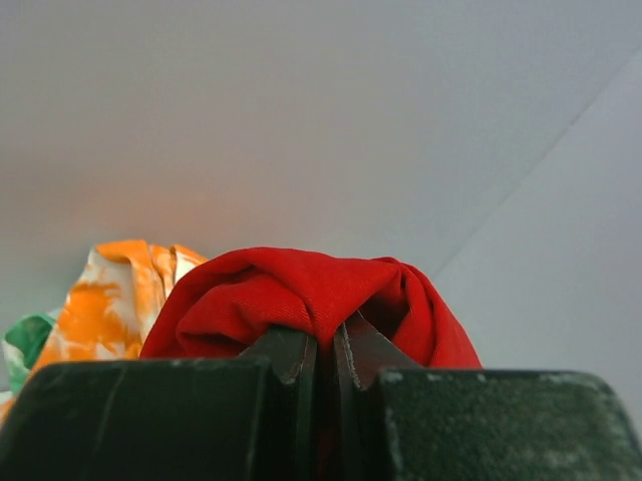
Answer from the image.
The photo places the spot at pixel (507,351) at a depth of 0.489 m.
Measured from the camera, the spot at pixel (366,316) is 0.129 m away.
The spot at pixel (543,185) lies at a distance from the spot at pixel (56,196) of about 0.461 m.
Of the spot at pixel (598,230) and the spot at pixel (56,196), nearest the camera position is the spot at pixel (56,196).
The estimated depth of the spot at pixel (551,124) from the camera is 0.402 m.
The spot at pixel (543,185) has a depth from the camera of 0.444 m.
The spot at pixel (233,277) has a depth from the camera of 0.121 m.
